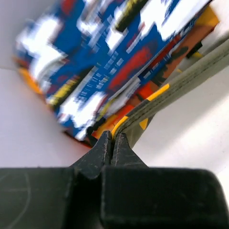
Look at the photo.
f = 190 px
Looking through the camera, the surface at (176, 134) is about 0.34 meters away.
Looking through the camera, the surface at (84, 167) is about 0.08 meters away.
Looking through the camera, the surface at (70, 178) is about 0.04 meters away.
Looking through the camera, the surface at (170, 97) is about 0.15 meters away.
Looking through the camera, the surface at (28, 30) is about 0.41 meters away.
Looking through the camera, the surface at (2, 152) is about 0.29 meters away.
